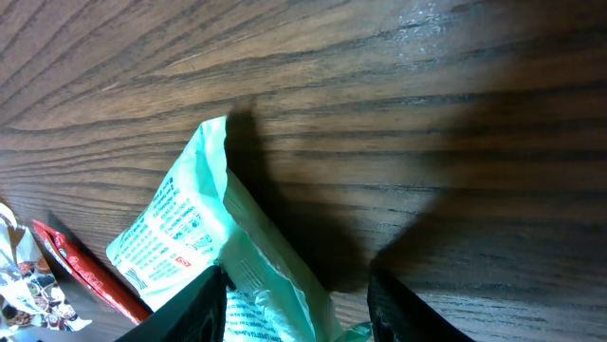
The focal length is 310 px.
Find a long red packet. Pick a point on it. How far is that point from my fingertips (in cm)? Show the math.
Where the fingertips would meet: at (300, 282), depth ≈ 9.5 cm
Long red packet: at (93, 276), depth ≈ 20.7 cm
Forward = object depth - fingertip depth = 20.7 - 9.5 = 11.2 cm
Right of the fingertips ≈ -14.1 cm
Down from the fingertips ≈ 3.8 cm
Total distance = √(forward² + right² + down²) = √(11.2² + (-14.1)² + 3.8²) = 18.4 cm
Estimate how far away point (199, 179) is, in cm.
8.6
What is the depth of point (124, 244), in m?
0.122
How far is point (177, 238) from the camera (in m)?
0.099
